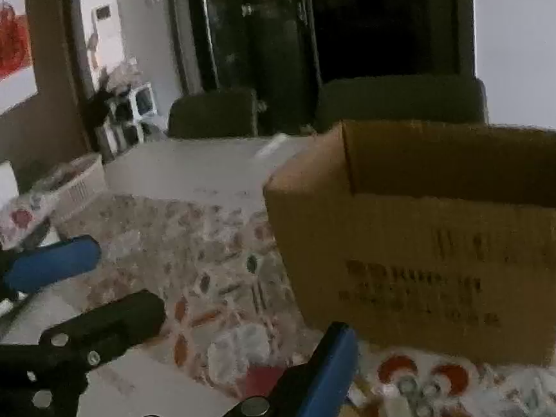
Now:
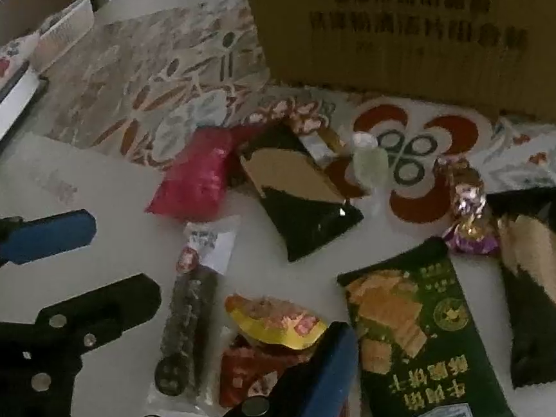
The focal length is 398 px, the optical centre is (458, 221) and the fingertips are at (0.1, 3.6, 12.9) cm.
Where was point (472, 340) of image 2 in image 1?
out of view
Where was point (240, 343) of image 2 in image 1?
out of view
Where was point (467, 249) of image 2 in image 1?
out of view
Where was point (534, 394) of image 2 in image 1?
out of view
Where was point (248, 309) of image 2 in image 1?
out of view
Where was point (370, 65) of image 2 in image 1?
[385, 325]
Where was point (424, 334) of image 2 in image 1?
out of view
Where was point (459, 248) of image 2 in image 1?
out of view
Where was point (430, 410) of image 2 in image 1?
out of view
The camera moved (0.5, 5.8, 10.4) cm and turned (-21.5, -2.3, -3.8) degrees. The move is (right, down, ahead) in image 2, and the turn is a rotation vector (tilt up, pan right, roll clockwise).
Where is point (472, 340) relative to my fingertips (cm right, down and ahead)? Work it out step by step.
Same point in image 1: out of view, so can't triangulate
Depth ≈ 14.3 cm
Right of the camera = (x - centre x) · depth / focal length = (472 - 458) · 14.3 / 398 = 0.5 cm
Down from the camera = (y - centre y) · depth / focal length = (340 - 221) · 14.3 / 398 = 4.3 cm
Offset = (right, down, depth) - fingertips = (0.5, 4.3, 14.3) - (0.1, 3.6, 12.9) = (0.4, 0.7, 1.4) cm
Between the fingers? maybe
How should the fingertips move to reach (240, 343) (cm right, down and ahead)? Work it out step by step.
Same point in image 1: out of view, so can't triangulate
Depth ≈ 13.4 cm
Right of the camera ≈ -8.6 cm
Down from the camera ≈ 4.8 cm
Offset = (right, down, depth) - fingertips = (-8.6, 4.8, 13.4) - (0.1, 3.6, 12.9) = (-8.7, 1.2, 0.5) cm
Between the fingers? no
